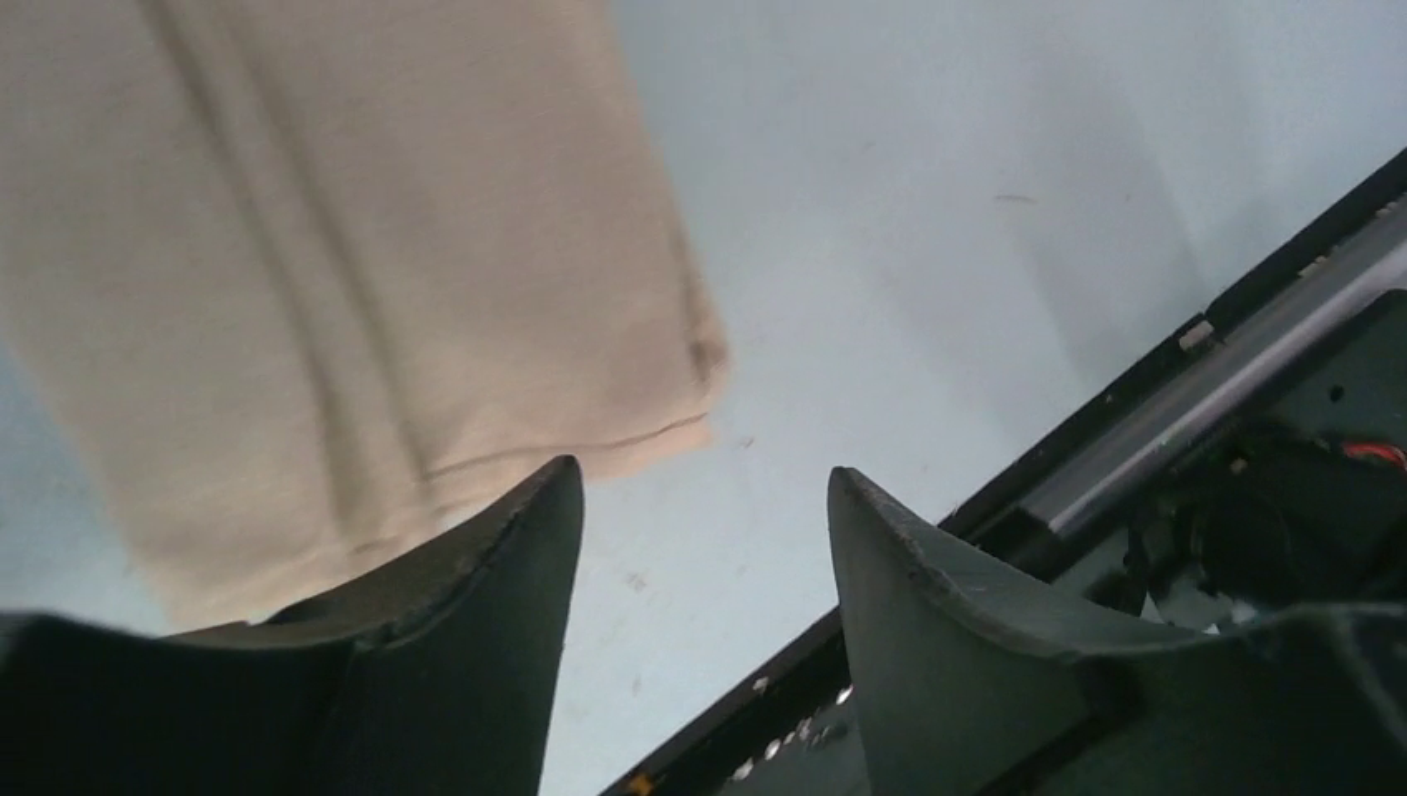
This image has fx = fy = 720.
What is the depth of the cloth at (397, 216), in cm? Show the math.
True size ~ 17.5 cm
Opposite edges: (17, 351), (643, 130)
Size in pixels = sqrt((643 - 17)**2 + (351 - 130)**2) = 664 px
Depth = focal length * true size / size in pixels = 720 * 17.5 / 664 = 19.0 cm
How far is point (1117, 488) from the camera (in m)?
0.268
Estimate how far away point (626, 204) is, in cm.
20.9
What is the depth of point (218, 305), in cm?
19.1
